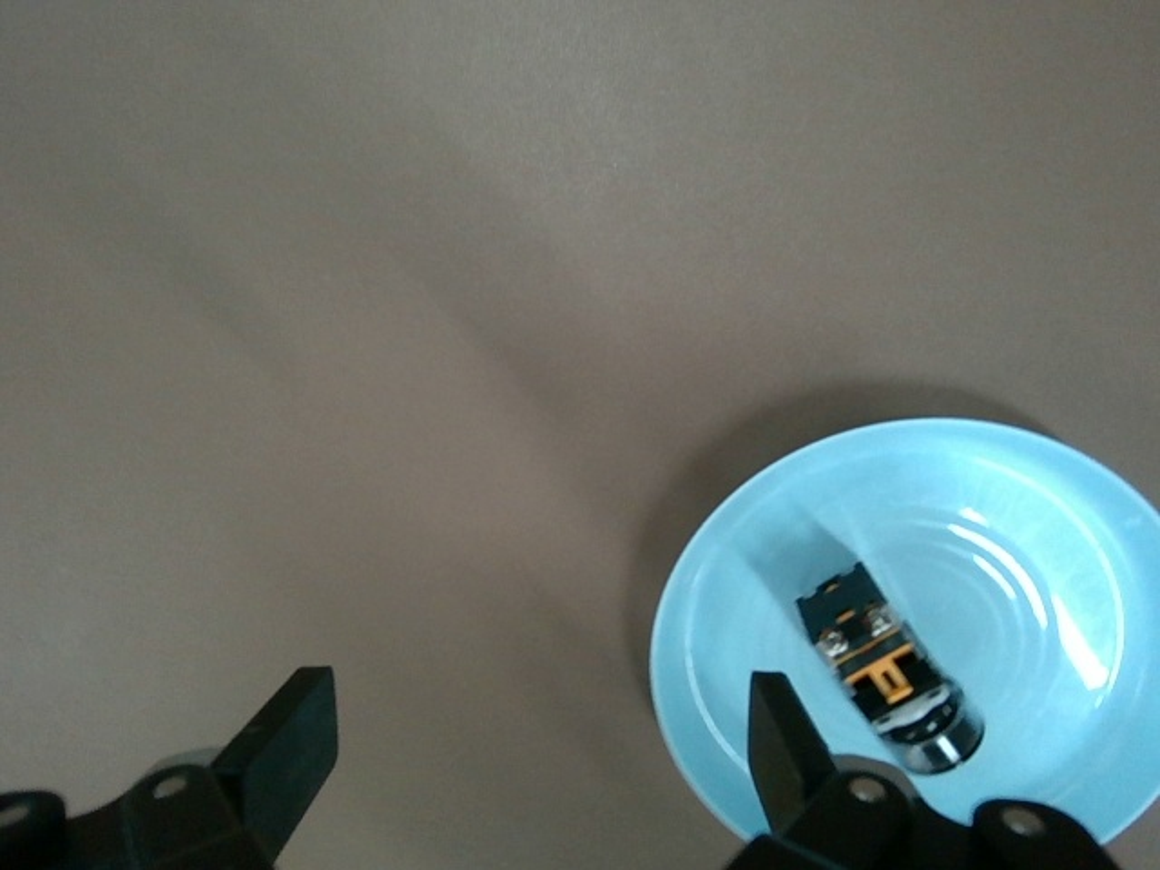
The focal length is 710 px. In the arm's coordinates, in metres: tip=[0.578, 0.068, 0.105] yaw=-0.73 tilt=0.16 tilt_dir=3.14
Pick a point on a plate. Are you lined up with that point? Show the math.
Plate: at (727, 582)
Going straight down, the gripper lands at: (594, 546)
Gap right in the picture ≈ 0.051 m
Gap up in the picture ≈ -0.011 m
Picture right, in the arm's axes = (cos(yaw), sin(yaw)) = (cos(-0.73), sin(-0.73)) = (0.745, -0.667)
Picture up, in the arm's axes = (-sin(yaw), cos(yaw)) = (0.667, 0.745)
Move = gap right * picture right + gap up * picture up = 0.051 * (0.745, -0.667) + (-0.011) * (0.667, 0.745) = (0.031, -0.042) m
New position = tip + move = (0.578, 0.068) + (0.031, -0.042) = (0.609, 0.026) m
Distance to move = sqrt(0.031^2 + (-0.042)^2) = 0.052 m
Lined up (within 0.02 m)? 0.052 >= 0.02, so no
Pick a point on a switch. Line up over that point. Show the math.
Switch: at (890, 667)
Going straight down, the gripper lands at: (594, 546)
Gap right in the picture ≈ 0.103 m
Gap up in the picture ≈ -0.026 m
Picture right, in the arm's axes = (cos(yaw), sin(yaw)) = (cos(-0.73), sin(-0.73)) = (0.745, -0.667)
Picture up, in the arm's axes = (-sin(yaw), cos(yaw)) = (0.667, 0.745)
Move = gap right * picture right + gap up * picture up = 0.103 * (0.745, -0.667) + (-0.026) * (0.667, 0.745) = (0.059, -0.088) m
New position = tip + move = (0.578, 0.068) + (0.059, -0.088) = (0.637, -0.020) m
Distance to move = sqrt(0.059^2 + (-0.088)^2) = 0.106 m
Lined up before the move (within 0.02 m)? 0.106 >= 0.02, so no
